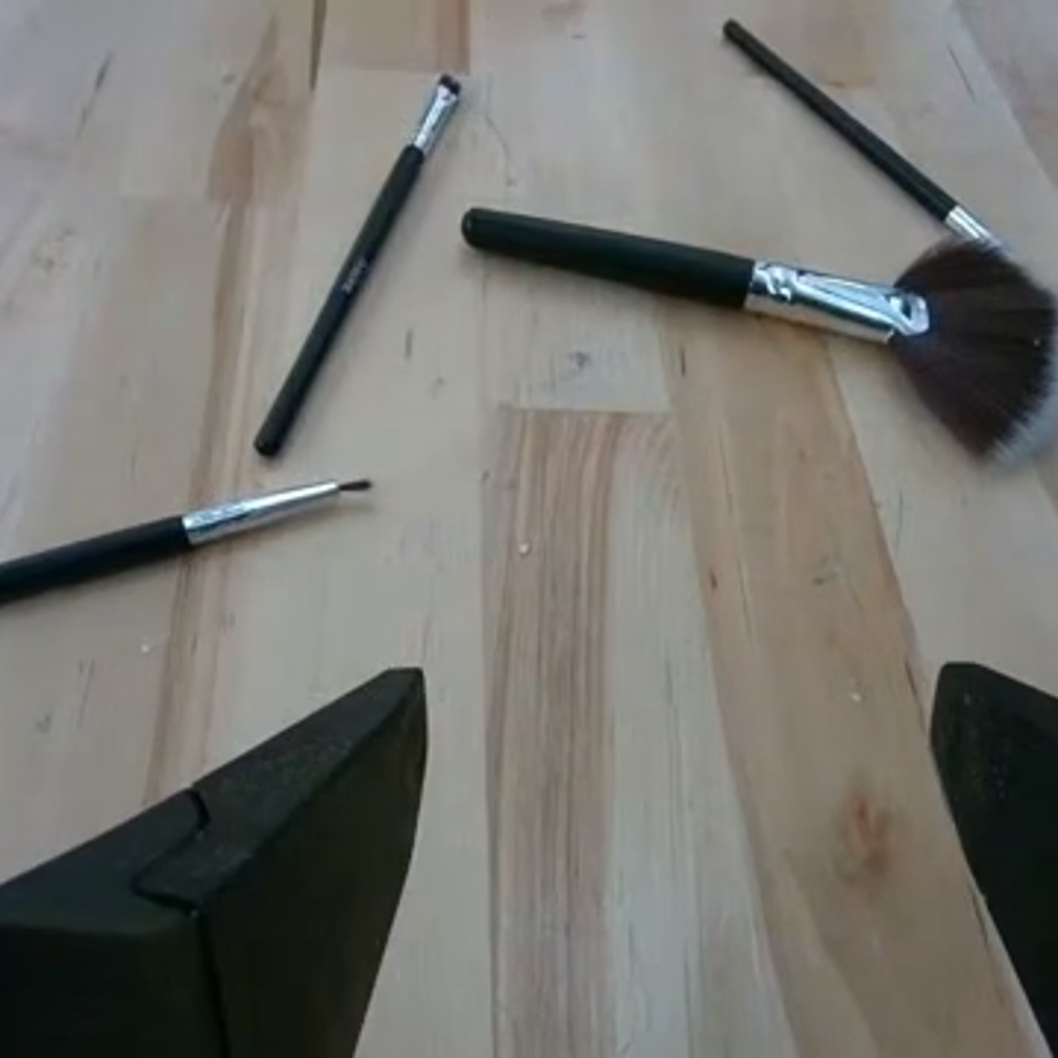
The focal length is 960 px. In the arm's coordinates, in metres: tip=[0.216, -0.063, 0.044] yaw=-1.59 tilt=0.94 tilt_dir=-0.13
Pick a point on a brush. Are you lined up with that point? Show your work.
Brush: pixel (971, 321)
Where the gripper would land, going straight down: (605, 847)
Error right in the image ≈ 0.087 m
Error up in the image ≈ 0.122 m
Image right, in the arm's axes = (cos(yaw), sin(yaw)) = (cos(-1.59), sin(-1.59)) = (-0.019, -1.000)
Image up, in the arm's axes = (-sin(yaw), cos(yaw)) = (1.000, -0.019)
Move = error right × image right + error up × image up = 0.087 × (-0.019, -1.000) + 0.122 × (1.000, -0.019) = (0.120, -0.089) m
Goal = tip + move = (0.216, -0.063) + (0.120, -0.089) = (0.336, -0.152) m
Length of the move = √(0.120² + (-0.089)²) = 0.149 m
Lined up (within 0.02 m)? 0.149 ≥ 0.02, so no
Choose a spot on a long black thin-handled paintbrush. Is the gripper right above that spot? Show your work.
Long black thin-handled paintbrush: pixel (154, 542)
Where the gripper would land, going straight down: (605, 847)
Error right in the image ≈ -0.083 m
Error up in the image ≈ 0.051 m
Image right, in the arm's axes = (cos(yaw), sin(yaw)) = (cos(-1.59), sin(-1.59)) = (-0.019, -1.000)
Image up, in the arm's axes = (-sin(yaw), cos(yaw)) = (1.000, -0.019)
Move = error right × image right + error up × image up = -0.083 × (-0.019, -1.000) + 0.051 × (1.000, -0.019) = (0.053, 0.082) m
Goal = tip + move = (0.216, -0.063) + (0.053, 0.082) = (0.269, 0.019) m
Length of the move = √(0.053² + 0.082²) = 0.098 m
Lined up (within 0.02 m)? 0.098 ≥ 0.02, so no
